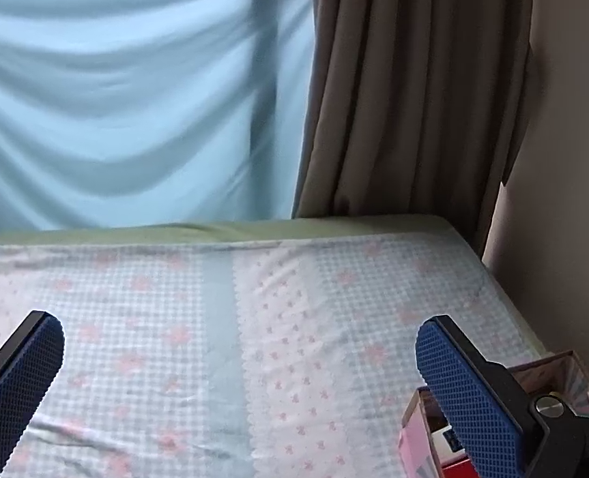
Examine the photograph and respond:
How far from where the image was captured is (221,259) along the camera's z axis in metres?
0.911

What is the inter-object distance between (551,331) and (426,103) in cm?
67.3

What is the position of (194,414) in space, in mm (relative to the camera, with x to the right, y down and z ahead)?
(-150, 283, 617)

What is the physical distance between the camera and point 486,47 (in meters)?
0.885

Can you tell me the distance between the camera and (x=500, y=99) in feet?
3.109

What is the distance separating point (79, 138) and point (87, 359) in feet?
2.200

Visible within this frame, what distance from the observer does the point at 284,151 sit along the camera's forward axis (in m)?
1.190

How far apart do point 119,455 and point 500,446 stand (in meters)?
0.616

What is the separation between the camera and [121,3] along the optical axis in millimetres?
869

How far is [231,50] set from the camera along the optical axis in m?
1.001

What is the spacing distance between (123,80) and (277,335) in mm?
757

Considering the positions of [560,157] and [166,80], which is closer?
[560,157]

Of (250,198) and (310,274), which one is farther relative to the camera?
(250,198)

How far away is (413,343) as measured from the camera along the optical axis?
29.86 inches

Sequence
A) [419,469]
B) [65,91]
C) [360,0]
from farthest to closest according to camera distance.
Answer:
[65,91]
[360,0]
[419,469]

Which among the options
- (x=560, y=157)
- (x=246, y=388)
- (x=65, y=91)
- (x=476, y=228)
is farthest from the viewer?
(x=476, y=228)

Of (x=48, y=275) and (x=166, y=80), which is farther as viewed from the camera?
(x=166, y=80)

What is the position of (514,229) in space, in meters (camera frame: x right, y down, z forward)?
(0.620, -0.013, 1.065)

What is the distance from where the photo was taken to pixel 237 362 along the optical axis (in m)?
0.708

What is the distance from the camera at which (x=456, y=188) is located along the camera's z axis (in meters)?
1.129

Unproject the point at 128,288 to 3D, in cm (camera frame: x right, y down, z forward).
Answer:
(-33.9, 10.6, 81.8)

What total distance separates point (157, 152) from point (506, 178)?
97.7 centimetres

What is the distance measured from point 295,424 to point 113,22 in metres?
0.994
